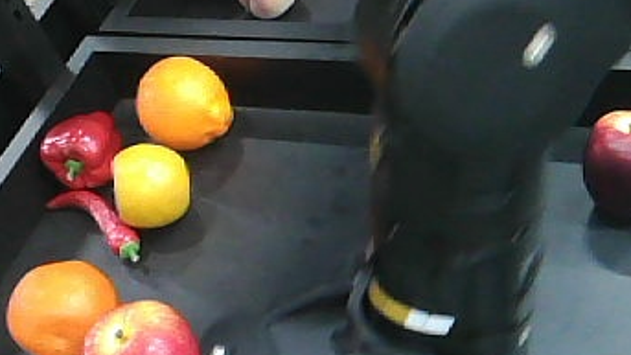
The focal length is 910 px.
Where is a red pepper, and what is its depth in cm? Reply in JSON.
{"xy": [78, 149], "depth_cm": 93.6}
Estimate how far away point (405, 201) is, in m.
0.29
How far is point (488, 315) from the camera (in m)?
0.31
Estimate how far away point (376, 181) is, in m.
0.30
